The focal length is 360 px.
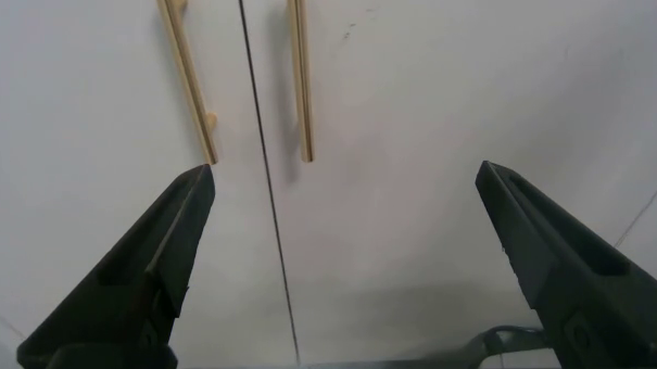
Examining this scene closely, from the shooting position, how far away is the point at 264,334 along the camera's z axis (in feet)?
1.788

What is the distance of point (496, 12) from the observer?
240 millimetres

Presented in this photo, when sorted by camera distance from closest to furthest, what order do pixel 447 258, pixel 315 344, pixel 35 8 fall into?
pixel 35 8 → pixel 447 258 → pixel 315 344

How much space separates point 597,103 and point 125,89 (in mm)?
385

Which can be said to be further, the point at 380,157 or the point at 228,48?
the point at 380,157

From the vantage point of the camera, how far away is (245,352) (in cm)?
58.5

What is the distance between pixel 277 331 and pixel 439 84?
1.444ft

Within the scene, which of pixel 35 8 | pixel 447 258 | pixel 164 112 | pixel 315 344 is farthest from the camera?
pixel 315 344

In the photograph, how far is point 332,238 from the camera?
0.397 metres

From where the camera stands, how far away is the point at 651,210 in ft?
1.351

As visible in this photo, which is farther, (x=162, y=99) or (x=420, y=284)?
(x=420, y=284)

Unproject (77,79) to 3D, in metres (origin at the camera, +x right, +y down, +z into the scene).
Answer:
(-0.183, -0.077, 0.253)

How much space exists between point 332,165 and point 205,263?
20.6 cm

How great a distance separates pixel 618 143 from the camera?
13.32 inches

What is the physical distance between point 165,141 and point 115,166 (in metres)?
0.058

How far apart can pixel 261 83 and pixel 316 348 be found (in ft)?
1.606

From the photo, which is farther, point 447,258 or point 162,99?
point 447,258

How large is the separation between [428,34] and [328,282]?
32.3 centimetres

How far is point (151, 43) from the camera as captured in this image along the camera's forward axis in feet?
0.782

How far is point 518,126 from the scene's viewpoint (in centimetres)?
31.2

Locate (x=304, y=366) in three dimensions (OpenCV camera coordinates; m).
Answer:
(-0.044, 0.338, 0.644)

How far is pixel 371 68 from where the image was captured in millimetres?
262

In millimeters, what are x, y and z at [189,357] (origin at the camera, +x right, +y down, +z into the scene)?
(-237, 296, 586)
